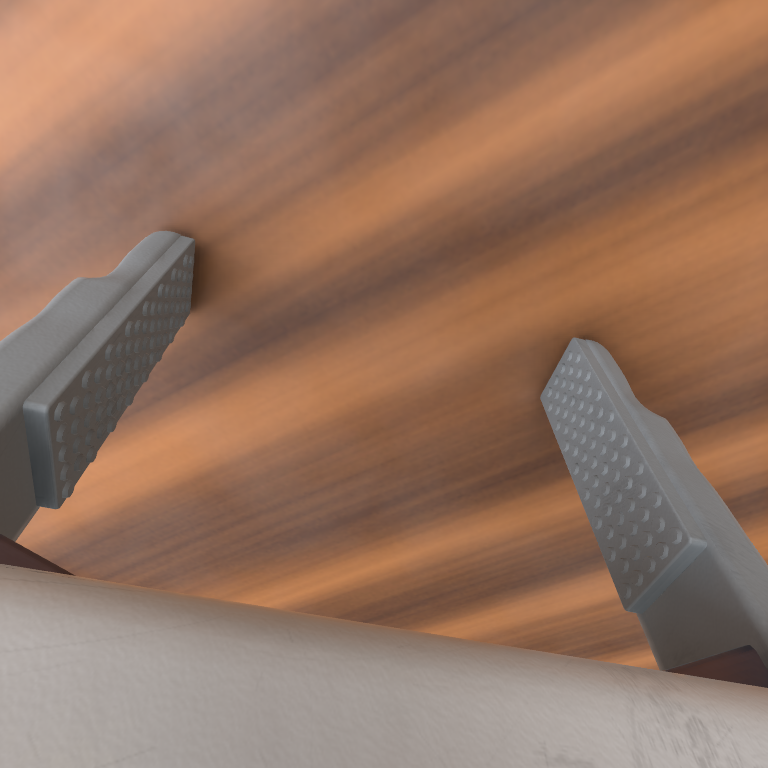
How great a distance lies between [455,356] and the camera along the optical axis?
0.498ft

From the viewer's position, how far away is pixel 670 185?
124mm

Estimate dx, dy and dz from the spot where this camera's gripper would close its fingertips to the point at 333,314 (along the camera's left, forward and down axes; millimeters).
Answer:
(14, -1, -3)

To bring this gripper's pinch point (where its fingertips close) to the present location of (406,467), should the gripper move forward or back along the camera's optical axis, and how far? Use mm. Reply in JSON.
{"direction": "forward", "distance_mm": 32}

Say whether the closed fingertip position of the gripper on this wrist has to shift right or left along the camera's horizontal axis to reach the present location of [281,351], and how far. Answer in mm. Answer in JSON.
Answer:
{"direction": "left", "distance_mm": 29}

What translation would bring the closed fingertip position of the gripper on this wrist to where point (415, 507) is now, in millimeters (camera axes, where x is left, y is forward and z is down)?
(-11, 43, 60)

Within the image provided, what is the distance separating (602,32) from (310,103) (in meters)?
0.061

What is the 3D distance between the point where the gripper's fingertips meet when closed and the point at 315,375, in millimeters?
26

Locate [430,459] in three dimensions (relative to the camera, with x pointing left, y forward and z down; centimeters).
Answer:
(-1.5, 17.5, 2.5)

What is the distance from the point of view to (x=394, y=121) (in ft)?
0.383

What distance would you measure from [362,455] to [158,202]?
94mm

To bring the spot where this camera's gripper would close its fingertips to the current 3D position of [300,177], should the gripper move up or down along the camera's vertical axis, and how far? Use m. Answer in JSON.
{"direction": "up", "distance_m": 0.032}

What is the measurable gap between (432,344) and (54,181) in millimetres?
101

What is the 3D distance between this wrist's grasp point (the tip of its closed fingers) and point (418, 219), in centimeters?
3.0

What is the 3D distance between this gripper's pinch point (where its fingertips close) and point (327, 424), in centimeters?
4.0

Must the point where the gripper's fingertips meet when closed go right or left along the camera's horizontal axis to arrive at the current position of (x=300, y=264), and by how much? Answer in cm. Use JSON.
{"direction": "left", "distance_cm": 2.1}

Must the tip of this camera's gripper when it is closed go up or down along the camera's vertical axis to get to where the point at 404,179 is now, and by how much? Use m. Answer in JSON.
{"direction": "up", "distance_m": 0.032}

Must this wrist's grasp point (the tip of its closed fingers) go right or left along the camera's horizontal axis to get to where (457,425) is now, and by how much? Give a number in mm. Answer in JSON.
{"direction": "right", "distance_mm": 23}

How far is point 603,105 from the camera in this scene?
11.5 centimetres

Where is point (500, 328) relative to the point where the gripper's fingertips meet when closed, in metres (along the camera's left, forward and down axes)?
(-0.032, 0.001, 0.001)
